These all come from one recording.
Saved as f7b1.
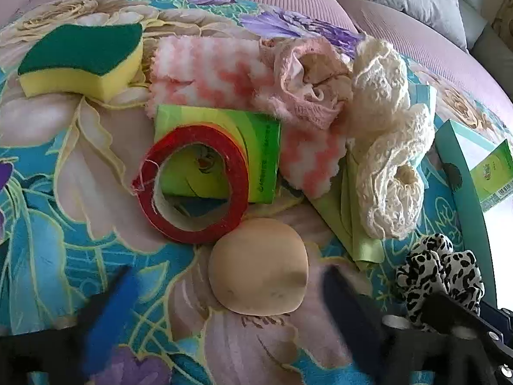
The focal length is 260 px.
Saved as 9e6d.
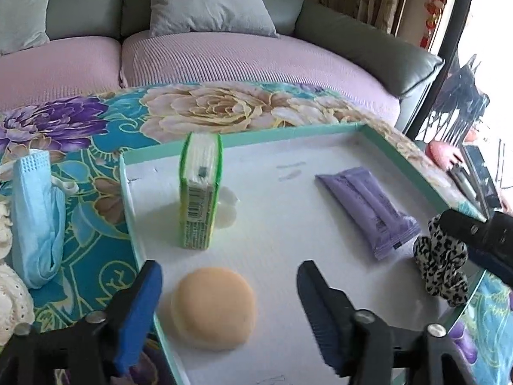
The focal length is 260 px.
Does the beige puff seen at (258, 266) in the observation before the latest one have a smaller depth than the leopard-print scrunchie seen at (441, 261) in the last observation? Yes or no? yes
